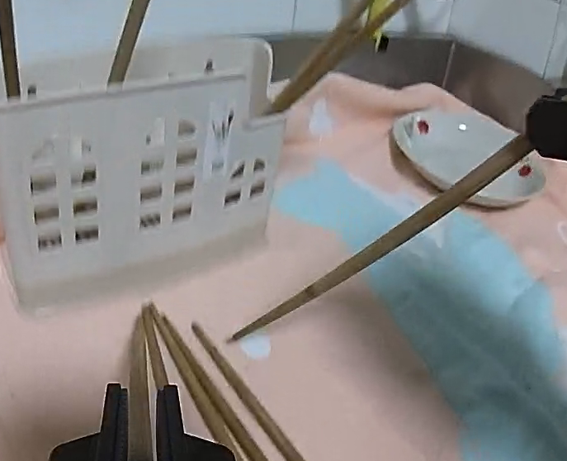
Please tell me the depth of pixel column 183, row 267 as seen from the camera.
33.6cm
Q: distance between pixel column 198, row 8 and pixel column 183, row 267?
23.3cm
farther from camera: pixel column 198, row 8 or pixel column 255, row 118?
pixel column 198, row 8
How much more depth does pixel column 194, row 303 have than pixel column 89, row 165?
7.1cm
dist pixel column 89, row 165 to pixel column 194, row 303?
11.7cm
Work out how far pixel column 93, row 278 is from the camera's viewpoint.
29.5cm
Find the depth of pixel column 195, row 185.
30.5cm
